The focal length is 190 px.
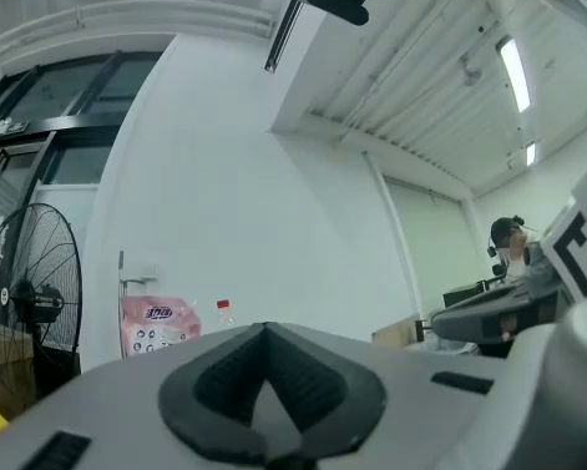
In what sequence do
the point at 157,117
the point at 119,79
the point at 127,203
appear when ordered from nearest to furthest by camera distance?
the point at 127,203 < the point at 157,117 < the point at 119,79

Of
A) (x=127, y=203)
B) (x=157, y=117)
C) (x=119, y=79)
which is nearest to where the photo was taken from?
(x=127, y=203)

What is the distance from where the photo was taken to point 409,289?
1.585 metres

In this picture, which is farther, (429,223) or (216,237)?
(429,223)

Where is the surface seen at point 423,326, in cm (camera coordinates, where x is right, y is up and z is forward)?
(106.3, -72.7, 133.1)

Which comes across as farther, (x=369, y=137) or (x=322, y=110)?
(x=369, y=137)

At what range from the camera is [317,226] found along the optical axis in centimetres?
131.1

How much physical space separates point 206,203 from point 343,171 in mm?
1261

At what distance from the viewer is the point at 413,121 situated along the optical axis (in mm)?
1866

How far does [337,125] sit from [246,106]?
92.6 cm

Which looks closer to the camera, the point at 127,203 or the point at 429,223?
the point at 127,203

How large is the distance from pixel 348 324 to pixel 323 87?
187.6 centimetres

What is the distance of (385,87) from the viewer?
56.41 inches

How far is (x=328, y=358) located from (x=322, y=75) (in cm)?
152.7

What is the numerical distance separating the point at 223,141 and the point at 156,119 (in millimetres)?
569

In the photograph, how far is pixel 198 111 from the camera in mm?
1210

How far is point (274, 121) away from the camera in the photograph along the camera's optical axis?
1383 mm

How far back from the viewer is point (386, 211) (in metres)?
1.806

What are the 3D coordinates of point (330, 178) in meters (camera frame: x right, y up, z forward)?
(0.325, 0.473, 1.566)

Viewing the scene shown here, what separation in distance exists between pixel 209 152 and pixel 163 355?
133.1 cm

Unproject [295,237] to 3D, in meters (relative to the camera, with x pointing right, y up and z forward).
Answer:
(0.017, -0.016, 1.201)

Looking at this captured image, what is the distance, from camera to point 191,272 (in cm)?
85.1

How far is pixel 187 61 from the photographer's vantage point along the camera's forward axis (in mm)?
1392
